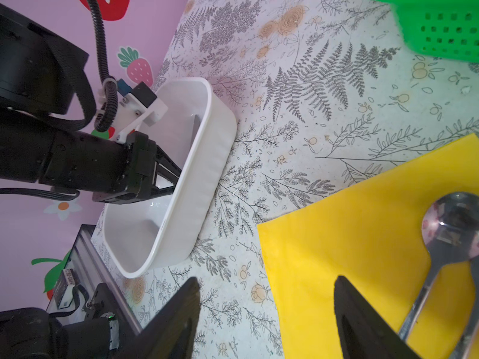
Quick check: fingertips to the silver-headed spoon seen at [460, 222], along the approach axis, how far? (Unit: inches)
1.5
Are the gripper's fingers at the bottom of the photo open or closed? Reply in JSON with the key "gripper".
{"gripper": "open"}
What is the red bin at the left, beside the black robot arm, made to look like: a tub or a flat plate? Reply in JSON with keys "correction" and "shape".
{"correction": "the bin is white, not red", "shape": "tub"}
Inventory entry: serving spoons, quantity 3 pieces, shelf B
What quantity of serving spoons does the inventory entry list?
3 pieces
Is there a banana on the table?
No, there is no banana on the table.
What is the current distance between the fingertips and the bright yellow square paper napkin seen at [372, 222]? (Unit: inches)
4.6
